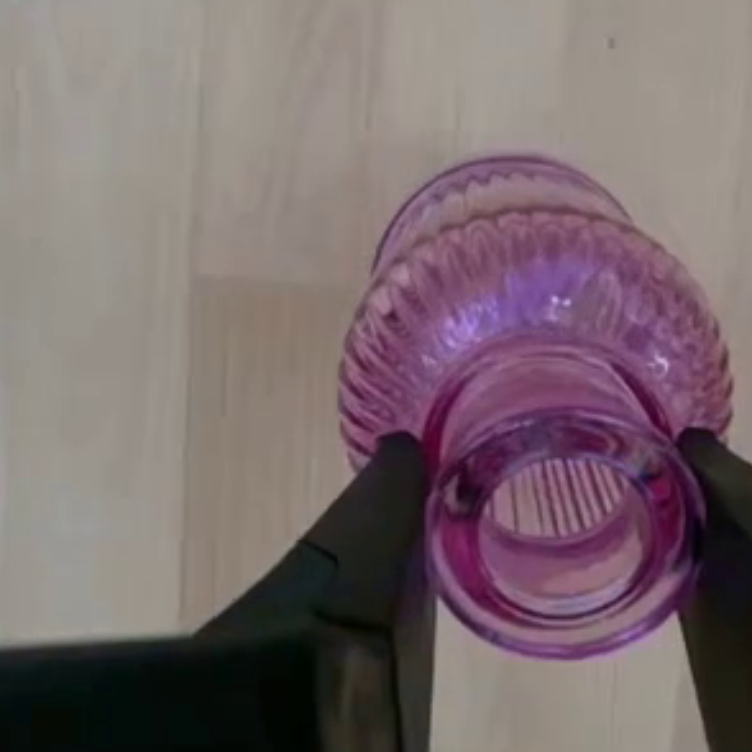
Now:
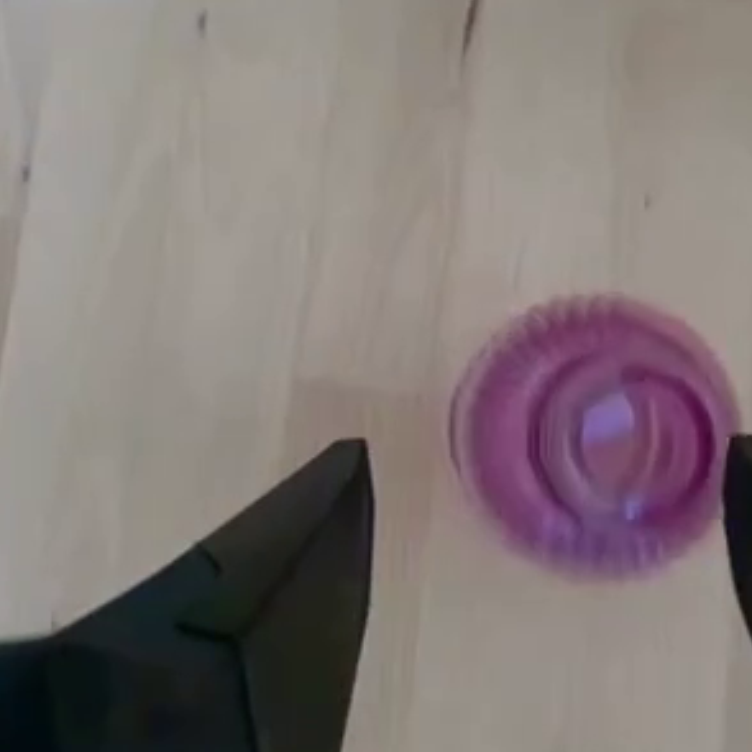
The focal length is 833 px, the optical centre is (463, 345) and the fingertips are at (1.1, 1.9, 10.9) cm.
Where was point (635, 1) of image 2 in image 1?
out of view
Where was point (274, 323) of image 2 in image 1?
[163, 204]
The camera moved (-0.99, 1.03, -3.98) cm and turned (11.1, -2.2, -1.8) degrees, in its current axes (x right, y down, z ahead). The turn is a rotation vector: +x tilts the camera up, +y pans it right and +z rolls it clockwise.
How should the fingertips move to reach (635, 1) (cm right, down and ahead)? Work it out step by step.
In image 1: out of view, so can't triangulate
Estimated depth ≈ 27.0 cm
Right of the camera = (x - centre x) * depth / focal length = (635 - 463) * 27.0 / 833 = 5.6 cm
Down from the camera = (y - centre y) * depth / focal length = (1 - 345) * 27.0 / 833 = -11.2 cm
From the fingertips = (right, down, depth) - fingertips = (5.6, -11.2, 27.0) - (1.1, 1.9, 10.9) = (4.5, -13.1, 16.1) cm
Between the fingers? no
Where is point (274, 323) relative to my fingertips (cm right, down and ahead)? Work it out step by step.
In image 1: (163, 204)
Lens distortion: small
With the camera's turn undone = (163, 204) rotated by (-11.1, 2.2, 1.8) degrees = (205, 359)
Disparity in x = 205 - 274 = -69 px
Pixels from centre = 205 - 463 = -258 px
Depth = (focal length * move right - pixels from centre * move ahead) / disparity = (833 * (-0.99) - (-258) * (-3.98)) / (-69) = (-824.67 - 1026.84) / (-69) = -1851.51 / (-69) = 26.8 cm
Right of the camera = (x - centre x) * depth / focal length = (274 - 463) * 26.8 / 833 = -6.1 cm
Down from the camera = (y - centre y) * depth / focal length = (323 - 345) * 26.8 / 833 = -0.7 cm
From the fingertips = (right, down, depth) - fingertips = (-6.1, -0.7, 26.8) - (1.1, 1.9, 10.9) = (-7.2, -2.6, 15.9) cm
Between the fingers? no
